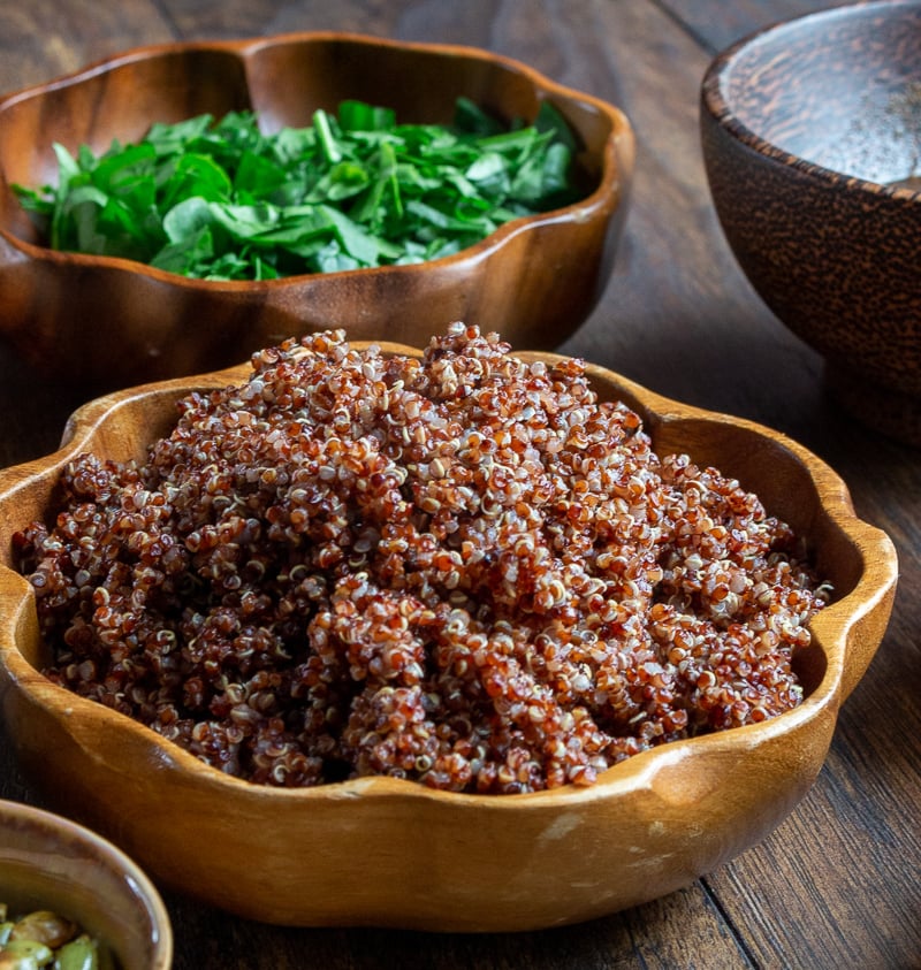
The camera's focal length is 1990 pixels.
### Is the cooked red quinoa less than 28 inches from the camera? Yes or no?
Yes

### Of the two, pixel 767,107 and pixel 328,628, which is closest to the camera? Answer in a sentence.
Out of pixel 767,107 and pixel 328,628, closest to the camera is pixel 328,628.

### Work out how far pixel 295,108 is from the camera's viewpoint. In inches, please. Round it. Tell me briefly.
Along the camera's viewing axis, pixel 295,108 is 21 inches out.

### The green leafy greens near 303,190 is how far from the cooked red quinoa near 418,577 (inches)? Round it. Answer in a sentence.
Taking depth into account, the cooked red quinoa near 418,577 and the green leafy greens near 303,190 are 7 inches apart.

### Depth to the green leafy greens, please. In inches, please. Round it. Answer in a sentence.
The camera sees the green leafy greens at a depth of 18 inches.

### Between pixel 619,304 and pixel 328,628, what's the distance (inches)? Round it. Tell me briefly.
Straight-line distance, pixel 619,304 to pixel 328,628: 8 inches.

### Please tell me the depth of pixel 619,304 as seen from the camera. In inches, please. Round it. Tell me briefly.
The range from the camera to pixel 619,304 is 20 inches.

